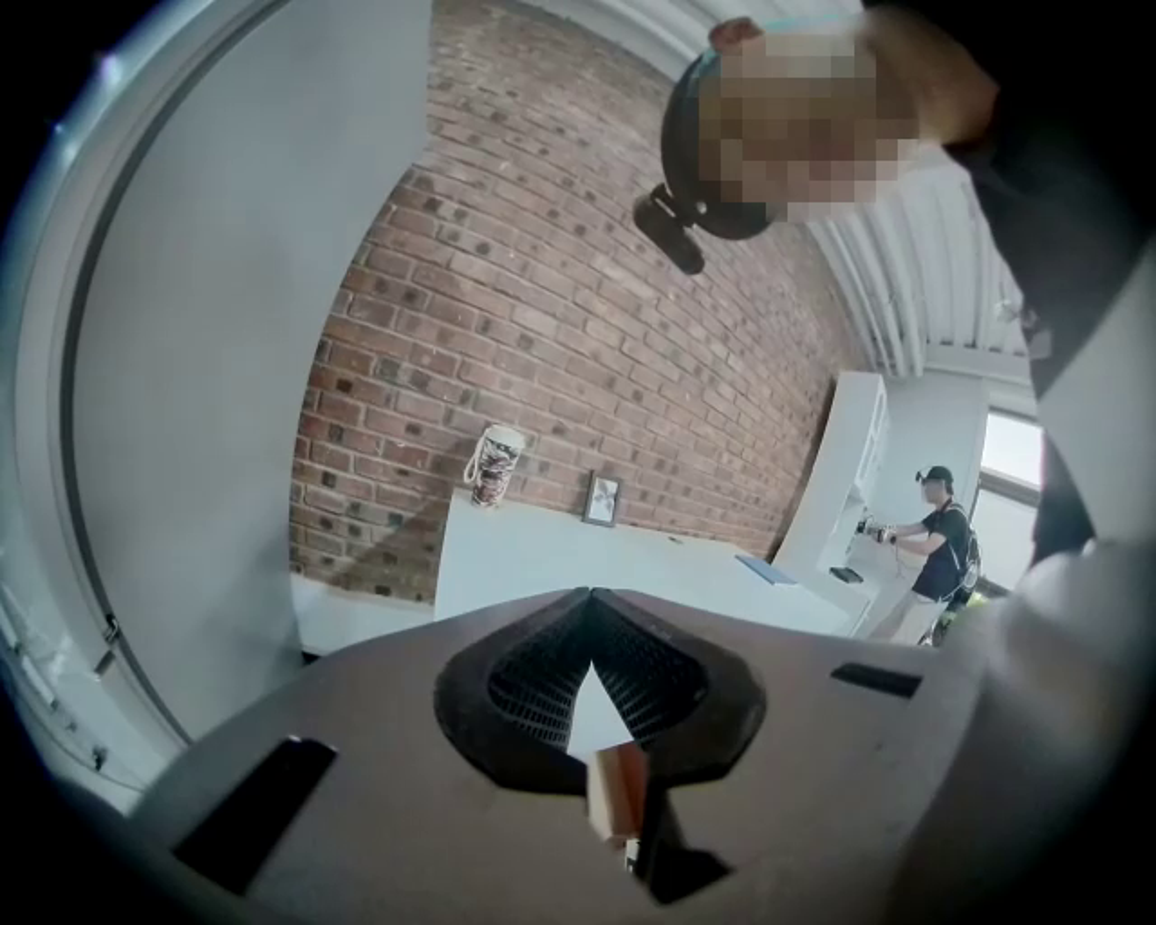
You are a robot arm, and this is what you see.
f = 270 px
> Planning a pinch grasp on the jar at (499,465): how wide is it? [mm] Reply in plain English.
Somewhere near 93 mm.
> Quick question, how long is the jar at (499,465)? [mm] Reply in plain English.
It comes to about 178 mm.
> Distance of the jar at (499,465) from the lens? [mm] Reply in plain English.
It's roughly 558 mm from the lens.
